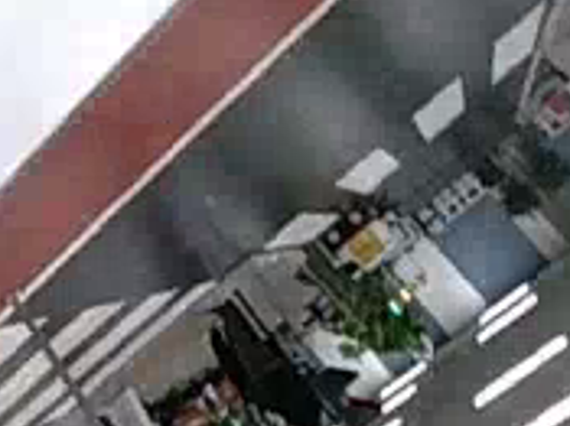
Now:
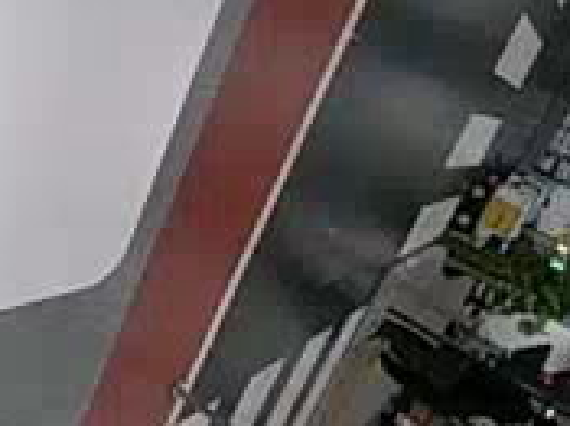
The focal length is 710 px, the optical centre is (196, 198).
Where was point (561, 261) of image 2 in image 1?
[399, 306]
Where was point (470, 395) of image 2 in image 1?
[274, 391]
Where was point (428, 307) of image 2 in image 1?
[269, 301]
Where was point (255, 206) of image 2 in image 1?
[150, 157]
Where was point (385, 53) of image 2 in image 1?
[325, 67]
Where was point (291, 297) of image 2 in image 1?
[151, 250]
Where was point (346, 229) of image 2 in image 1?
[226, 207]
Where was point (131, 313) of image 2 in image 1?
out of view
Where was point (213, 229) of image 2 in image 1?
[102, 164]
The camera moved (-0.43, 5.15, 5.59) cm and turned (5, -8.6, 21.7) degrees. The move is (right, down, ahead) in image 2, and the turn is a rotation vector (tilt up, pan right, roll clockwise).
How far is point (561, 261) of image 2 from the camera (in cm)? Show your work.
Match in image 1: (399, 306)
Lens distortion: small
With the camera's turn undone = (399, 306) rotated by (-5, 8.6, -21.7) degrees = (562, 267)
Disparity in y = 267 − 261 = 6 px, too small to triangulate
Depth ≈ 837.2 cm
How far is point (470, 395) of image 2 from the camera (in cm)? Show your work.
Match in image 1: (274, 391)
Lens distortion: small
With the camera's turn undone = (274, 391) rotated by (-5, 8.6, -21.7) degrees = (469, 400)
Disparity in y = 400 − 395 = 5 px, too small to triangulate
Depth ≈ 595.2 cm
